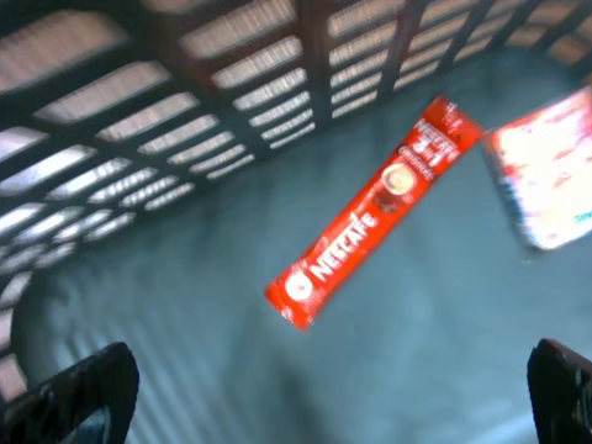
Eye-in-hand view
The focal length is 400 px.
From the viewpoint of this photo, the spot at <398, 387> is 240 mm away.
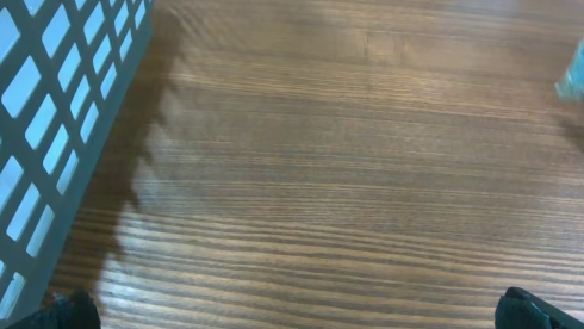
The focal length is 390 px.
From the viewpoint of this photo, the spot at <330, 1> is 415 mm away.
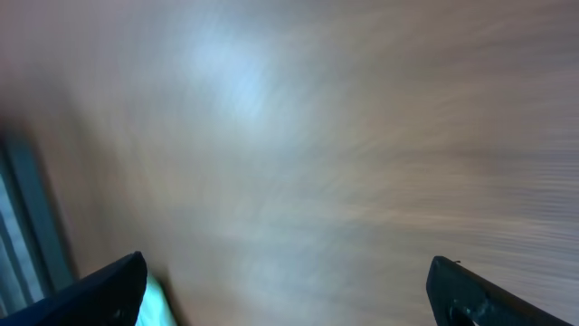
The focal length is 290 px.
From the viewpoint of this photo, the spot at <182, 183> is 302 mm away.
